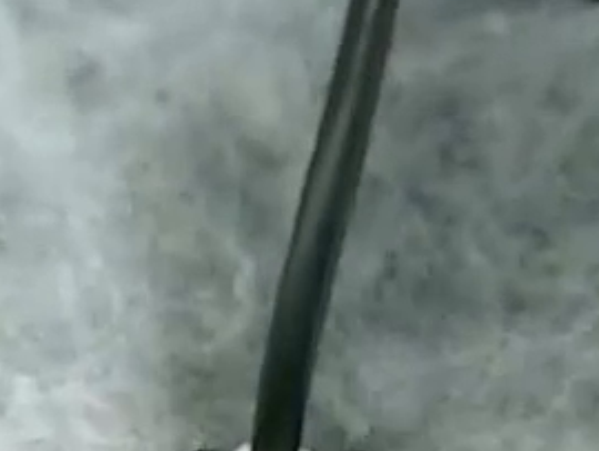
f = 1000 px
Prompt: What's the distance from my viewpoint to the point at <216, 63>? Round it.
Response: 10 centimeters

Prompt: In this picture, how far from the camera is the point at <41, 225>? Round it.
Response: 11 centimeters

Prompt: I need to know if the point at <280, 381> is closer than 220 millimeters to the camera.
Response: Yes

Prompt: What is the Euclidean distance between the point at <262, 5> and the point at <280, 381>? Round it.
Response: 4 centimeters

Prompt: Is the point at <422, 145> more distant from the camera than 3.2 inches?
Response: Yes

